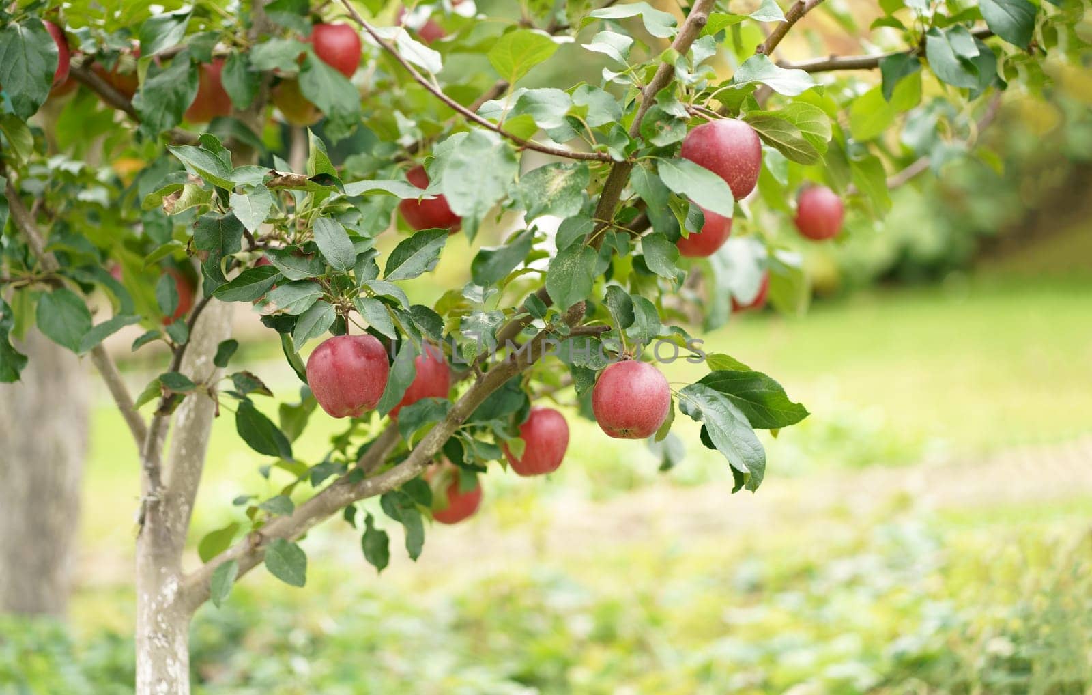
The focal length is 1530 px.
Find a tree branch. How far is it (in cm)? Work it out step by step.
Location: (368, 460)
Edge pixels: (185, 601), (581, 316)
Size in pixels = sqrt((581 - 185)^2 + (601 - 316)^2) = 488 px
Actual size ≈ 49.8 cm
Depth = focal length * actual size / size in pixels = 1530 * 49.8 / 488 = 156.1 cm
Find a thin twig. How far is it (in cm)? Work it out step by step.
Location: (867, 59)
Edge pixels: (778, 63), (992, 35)
Size in pixels = sqrt((992 - 778)^2 + (63 - 35)^2) = 216 px
Actual size ≈ 22.3 cm
Depth = focal length * actual size / size in pixels = 1530 * 22.3 / 216 = 158.0 cm
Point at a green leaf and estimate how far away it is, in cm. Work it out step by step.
Location: (757, 398)
Edge pixels: (708, 374), (800, 420)
Size in pixels = sqrt((800 - 708)^2 + (420 - 374)^2) = 103 px
Actual size ≈ 9.0 cm
Depth = focal length * actual size / size in pixels = 1530 * 9.0 / 103 = 133.7 cm
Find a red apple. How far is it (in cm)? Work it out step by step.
Location: (347, 374)
Edge pixels: (325, 410), (372, 336)
Size in pixels = sqrt((372 - 325)^2 + (410 - 336)^2) = 88 px
Actual size ≈ 7.6 cm
Depth = focal length * actual size / size in pixels = 1530 * 7.6 / 88 = 132.1 cm
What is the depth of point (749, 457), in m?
1.28
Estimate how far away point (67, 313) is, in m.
1.61
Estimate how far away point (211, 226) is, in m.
1.30
